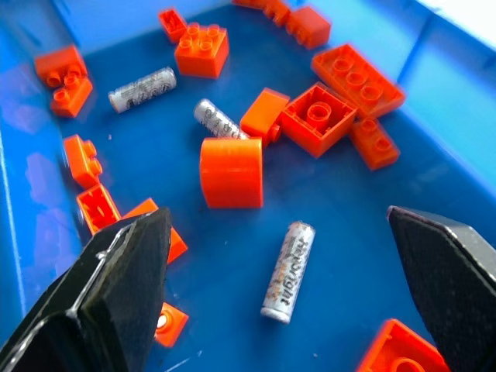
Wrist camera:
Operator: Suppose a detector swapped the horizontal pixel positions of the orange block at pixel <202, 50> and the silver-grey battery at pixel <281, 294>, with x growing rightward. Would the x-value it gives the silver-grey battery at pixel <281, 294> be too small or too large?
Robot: Too small
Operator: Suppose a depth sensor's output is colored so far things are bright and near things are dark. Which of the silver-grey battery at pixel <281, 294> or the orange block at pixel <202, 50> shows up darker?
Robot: The silver-grey battery
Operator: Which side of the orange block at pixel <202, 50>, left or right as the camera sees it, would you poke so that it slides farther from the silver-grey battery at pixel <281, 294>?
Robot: Right
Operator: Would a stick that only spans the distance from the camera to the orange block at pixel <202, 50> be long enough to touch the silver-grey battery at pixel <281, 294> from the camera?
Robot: Yes
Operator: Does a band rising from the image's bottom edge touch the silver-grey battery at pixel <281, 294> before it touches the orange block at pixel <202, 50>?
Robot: Yes
